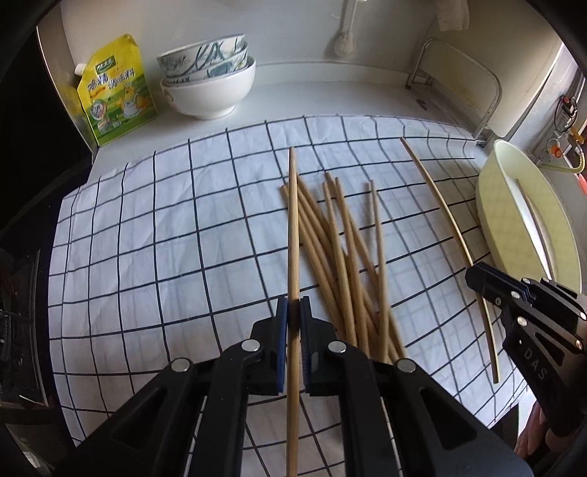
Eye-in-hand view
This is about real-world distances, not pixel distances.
<question>Give an estimate of the distance between the spot at (x=337, y=127) and the spot at (x=379, y=148).</question>
<answer>6 centimetres</answer>
<question>how far away is the spot at (x=460, y=110) from the camera in this shot</question>
<answer>32 centimetres</answer>
<question>How far from the camera would you say the spot at (x=379, y=148) is?</question>
<answer>26 centimetres</answer>
<question>Which has the larger depth value, the spot at (x=278, y=220) or the spot at (x=337, y=127)?</question>
<answer>the spot at (x=337, y=127)</answer>
